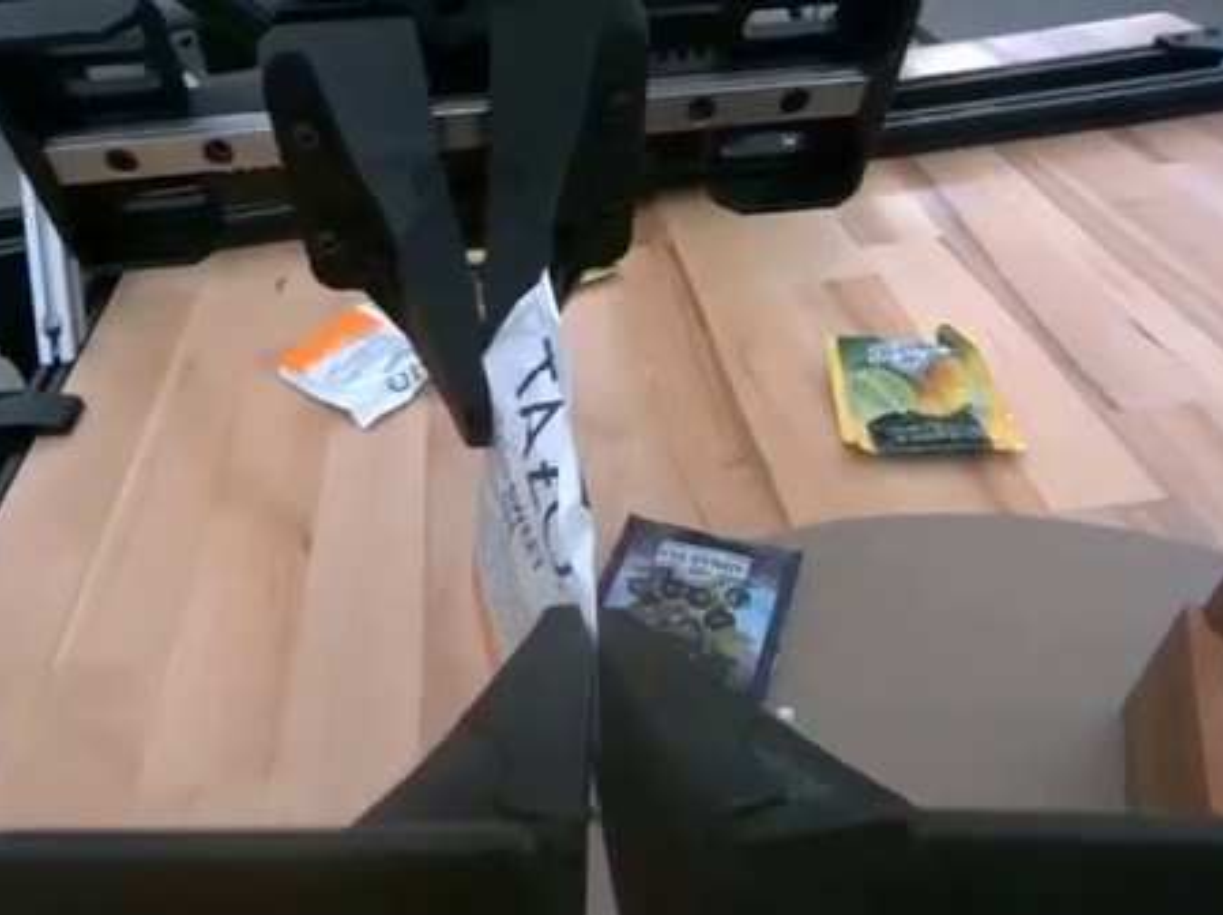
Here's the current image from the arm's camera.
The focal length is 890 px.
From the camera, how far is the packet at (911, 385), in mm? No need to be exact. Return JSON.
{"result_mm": 368}
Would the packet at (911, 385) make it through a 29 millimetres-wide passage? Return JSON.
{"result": false}
